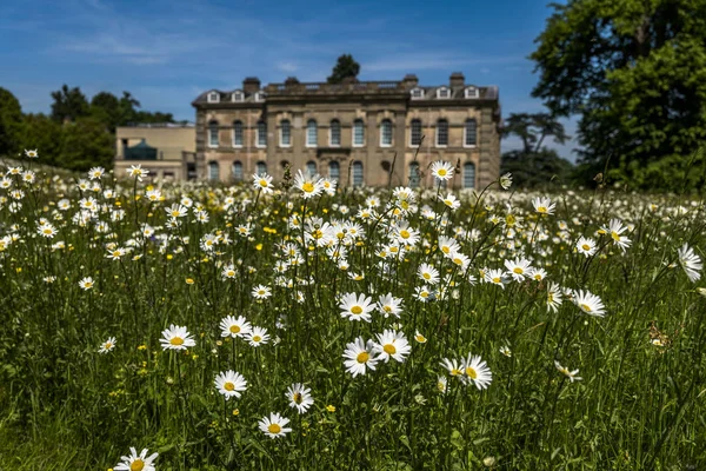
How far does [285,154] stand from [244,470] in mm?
44607

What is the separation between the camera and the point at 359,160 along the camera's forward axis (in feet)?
145

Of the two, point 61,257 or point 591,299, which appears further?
point 61,257

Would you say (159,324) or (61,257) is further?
(61,257)

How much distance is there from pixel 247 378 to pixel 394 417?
828 millimetres

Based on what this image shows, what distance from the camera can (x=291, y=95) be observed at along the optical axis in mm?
44500

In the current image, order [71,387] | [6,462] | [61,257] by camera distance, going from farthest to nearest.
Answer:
[61,257] > [71,387] > [6,462]

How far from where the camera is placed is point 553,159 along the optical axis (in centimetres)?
5206

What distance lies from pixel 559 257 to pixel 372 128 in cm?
3967

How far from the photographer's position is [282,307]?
327cm

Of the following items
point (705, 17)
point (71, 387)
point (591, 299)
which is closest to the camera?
point (591, 299)

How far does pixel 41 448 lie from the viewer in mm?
2750

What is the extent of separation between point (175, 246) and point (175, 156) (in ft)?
223

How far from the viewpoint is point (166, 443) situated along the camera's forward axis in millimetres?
2662

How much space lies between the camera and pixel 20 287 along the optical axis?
149 inches

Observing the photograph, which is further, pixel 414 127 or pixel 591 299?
pixel 414 127

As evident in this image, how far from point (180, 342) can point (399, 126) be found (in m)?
42.1

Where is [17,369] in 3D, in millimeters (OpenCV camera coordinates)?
(-2119, 842, 3209)

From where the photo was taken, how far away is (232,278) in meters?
3.47

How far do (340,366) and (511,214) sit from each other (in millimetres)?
1632

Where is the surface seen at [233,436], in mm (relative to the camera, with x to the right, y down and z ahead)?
(-538, 904, 2291)

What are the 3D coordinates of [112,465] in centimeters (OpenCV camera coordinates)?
(-126, 120, 266)

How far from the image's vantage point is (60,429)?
2881 millimetres
